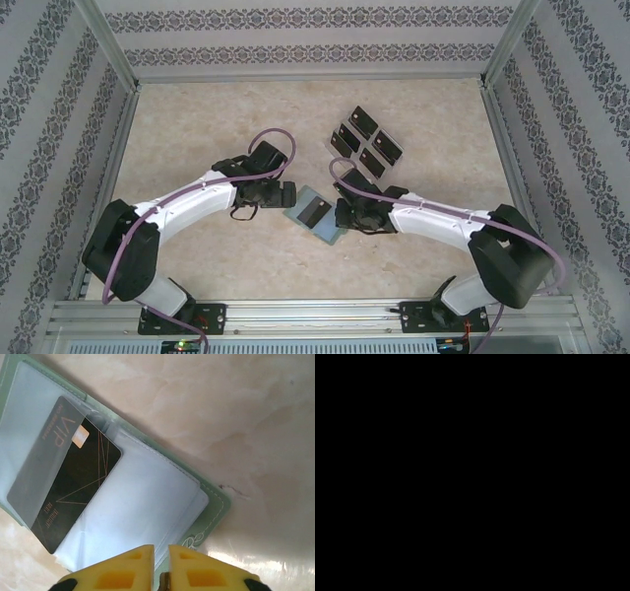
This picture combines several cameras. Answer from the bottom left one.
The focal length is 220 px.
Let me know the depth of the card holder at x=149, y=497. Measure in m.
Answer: Around 0.125 m.
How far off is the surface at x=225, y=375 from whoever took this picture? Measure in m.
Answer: Its depth is about 0.108 m.
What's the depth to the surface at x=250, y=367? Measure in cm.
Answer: Estimated at 10.4 cm.
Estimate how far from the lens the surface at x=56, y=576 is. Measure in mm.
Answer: That's 158 mm.
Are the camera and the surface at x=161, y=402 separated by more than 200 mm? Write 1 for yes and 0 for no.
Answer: 0
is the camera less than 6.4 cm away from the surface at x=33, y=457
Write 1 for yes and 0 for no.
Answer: 0
